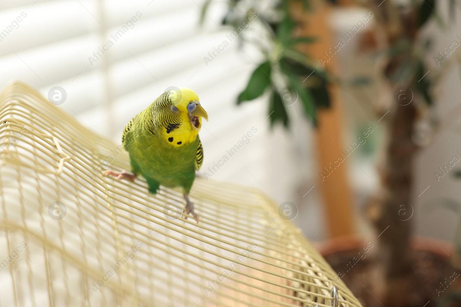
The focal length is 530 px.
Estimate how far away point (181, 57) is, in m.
0.895
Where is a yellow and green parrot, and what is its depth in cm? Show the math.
Position in the image: (166, 143)
Endpoints: (154, 193), (177, 88)
Span in the image = √((177 − 154)² + (193 − 88)²) = 107 px
Actual span ≈ 9.1 cm
Depth = focal length × actual span ÷ span in the image = 530 × 9.1 ÷ 107 = 45.1 cm
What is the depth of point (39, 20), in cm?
65.4
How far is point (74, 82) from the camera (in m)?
0.716
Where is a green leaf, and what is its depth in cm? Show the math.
Position in the image: (299, 89)
Endpoints: (281, 58), (315, 119)
Span in the image = √((315 − 281)² + (119 − 58)²) = 70 px
Actual span ≈ 8.6 cm
Depth = focal length × actual span ÷ span in the image = 530 × 8.6 ÷ 70 = 65.1 cm
